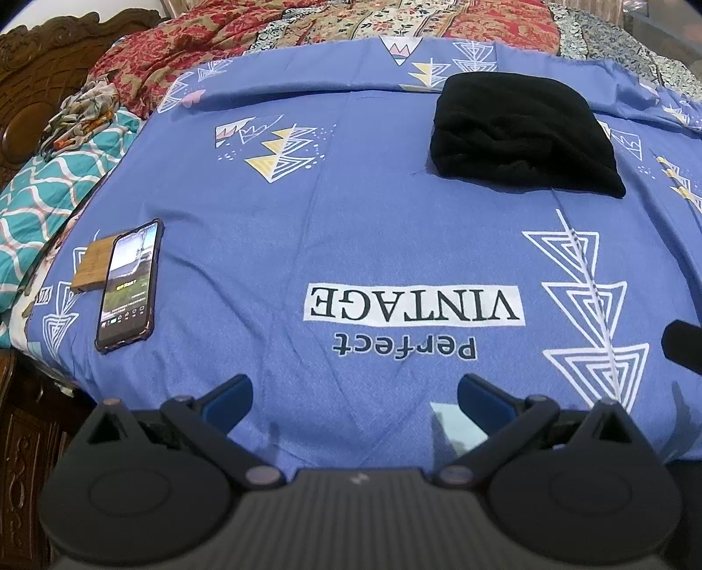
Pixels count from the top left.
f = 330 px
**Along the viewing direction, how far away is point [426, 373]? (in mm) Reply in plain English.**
In camera coordinates, point [426, 373] has a depth of 207mm.

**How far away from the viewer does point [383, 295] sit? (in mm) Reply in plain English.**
The camera is separated from point [383, 295] by 246mm.

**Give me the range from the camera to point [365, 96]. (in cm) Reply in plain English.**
Seen from the camera, point [365, 96] lies at a depth of 45.4cm.

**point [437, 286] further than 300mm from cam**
no

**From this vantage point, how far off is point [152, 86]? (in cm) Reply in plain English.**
Point [152, 86] sits 55.8cm from the camera.

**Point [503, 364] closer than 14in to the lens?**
yes

